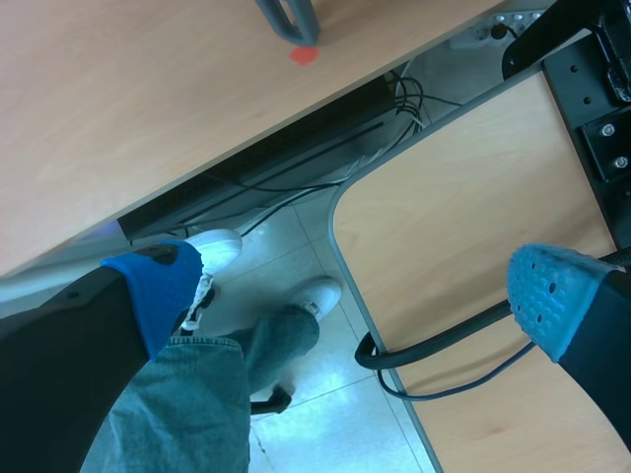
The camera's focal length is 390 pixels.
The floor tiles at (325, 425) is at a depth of fifty-two inches.
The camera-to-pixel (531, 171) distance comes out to fourteen inches.
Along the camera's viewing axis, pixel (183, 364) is twenty-six inches out.
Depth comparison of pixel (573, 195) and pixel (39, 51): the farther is pixel (39, 51).
